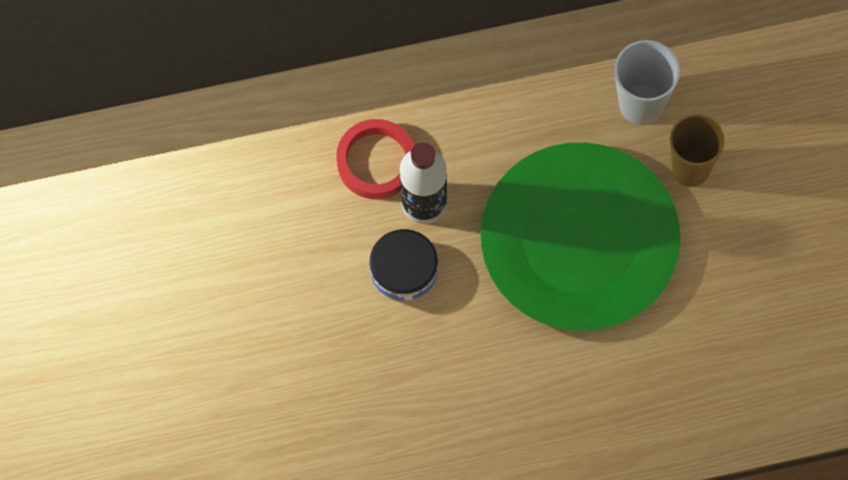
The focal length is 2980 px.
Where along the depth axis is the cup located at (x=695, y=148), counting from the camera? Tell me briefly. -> Around 3.73m.
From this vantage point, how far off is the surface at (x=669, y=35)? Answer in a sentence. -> That's 4.54m.
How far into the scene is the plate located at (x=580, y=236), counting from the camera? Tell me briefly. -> Roughly 3.71m from the viewpoint.
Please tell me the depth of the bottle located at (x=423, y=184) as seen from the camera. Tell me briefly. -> Looks like 3.60m.
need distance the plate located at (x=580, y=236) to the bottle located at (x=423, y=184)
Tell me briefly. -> 0.23m
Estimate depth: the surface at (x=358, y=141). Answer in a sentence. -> The surface at (x=358, y=141) sits about 3.76m away.
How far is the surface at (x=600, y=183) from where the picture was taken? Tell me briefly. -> 3.73m from the camera.
